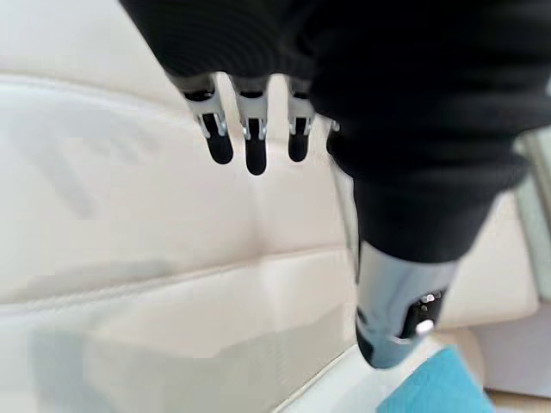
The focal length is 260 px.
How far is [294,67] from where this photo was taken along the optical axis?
6.6cm

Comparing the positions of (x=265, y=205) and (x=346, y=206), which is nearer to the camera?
(x=265, y=205)

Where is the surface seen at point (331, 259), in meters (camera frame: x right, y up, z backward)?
(0.097, -0.094, -0.533)

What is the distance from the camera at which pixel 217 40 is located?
66 millimetres

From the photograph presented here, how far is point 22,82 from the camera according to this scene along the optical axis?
0.691 feet

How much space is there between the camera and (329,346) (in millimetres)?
457

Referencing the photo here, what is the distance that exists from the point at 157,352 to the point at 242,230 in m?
0.176

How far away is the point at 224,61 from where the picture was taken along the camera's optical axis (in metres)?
0.072

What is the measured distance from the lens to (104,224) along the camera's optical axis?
229 mm

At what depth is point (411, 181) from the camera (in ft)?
0.177

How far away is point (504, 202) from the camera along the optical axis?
0.549 m

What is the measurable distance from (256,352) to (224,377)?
5.5 cm

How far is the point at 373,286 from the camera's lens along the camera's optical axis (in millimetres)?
73

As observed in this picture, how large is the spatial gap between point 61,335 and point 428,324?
238 millimetres

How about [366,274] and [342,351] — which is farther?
[342,351]

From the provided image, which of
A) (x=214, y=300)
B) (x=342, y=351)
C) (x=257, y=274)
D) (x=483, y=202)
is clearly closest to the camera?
(x=483, y=202)

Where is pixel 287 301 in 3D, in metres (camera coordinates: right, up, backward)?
(0.005, -0.137, -0.405)

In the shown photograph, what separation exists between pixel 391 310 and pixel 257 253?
1.040 ft

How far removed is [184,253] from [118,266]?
66mm

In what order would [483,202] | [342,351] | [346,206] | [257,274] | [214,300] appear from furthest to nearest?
[346,206] > [342,351] > [257,274] > [214,300] > [483,202]

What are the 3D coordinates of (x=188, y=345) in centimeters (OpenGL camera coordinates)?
(-9.5, -13.2, -26.1)

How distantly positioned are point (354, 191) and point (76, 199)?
24.4cm

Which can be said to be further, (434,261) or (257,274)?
(257,274)
